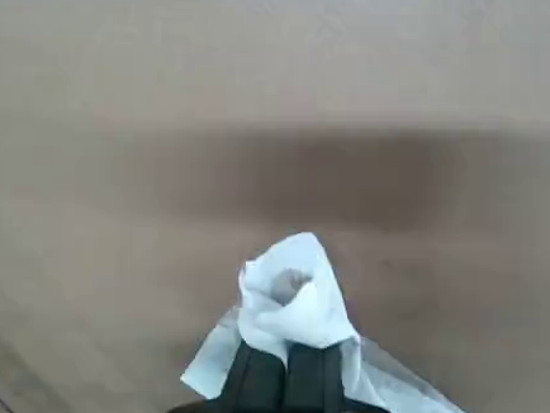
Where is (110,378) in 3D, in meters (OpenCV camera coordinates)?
(-0.063, 0.066, 0.194)

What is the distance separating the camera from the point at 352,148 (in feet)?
0.488

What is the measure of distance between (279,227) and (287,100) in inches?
1.60

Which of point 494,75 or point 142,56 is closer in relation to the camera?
point 494,75

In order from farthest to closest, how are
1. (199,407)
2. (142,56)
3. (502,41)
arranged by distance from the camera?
(142,56), (502,41), (199,407)

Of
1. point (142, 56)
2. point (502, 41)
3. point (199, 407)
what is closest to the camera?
point (199, 407)

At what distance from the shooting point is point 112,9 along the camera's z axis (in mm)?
154

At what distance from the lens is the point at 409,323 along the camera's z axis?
0.524 ft

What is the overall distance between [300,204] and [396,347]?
0.059 meters

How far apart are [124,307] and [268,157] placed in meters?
0.079

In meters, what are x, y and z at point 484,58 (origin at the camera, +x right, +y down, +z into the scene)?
(0.059, -0.042, 0.133)

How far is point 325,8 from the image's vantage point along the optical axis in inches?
5.50

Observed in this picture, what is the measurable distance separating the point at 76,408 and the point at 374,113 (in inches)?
6.48

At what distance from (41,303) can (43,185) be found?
4.7 centimetres

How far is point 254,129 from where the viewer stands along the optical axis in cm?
15.4

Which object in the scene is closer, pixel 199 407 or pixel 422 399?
pixel 199 407

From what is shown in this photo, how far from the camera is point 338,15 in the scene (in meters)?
0.139

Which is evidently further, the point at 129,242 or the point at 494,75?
the point at 129,242

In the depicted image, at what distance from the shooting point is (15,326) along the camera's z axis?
0.198 m

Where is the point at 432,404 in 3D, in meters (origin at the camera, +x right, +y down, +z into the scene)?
(0.055, 0.069, 0.166)

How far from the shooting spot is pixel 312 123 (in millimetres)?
149

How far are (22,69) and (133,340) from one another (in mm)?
101

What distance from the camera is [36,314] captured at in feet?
0.636
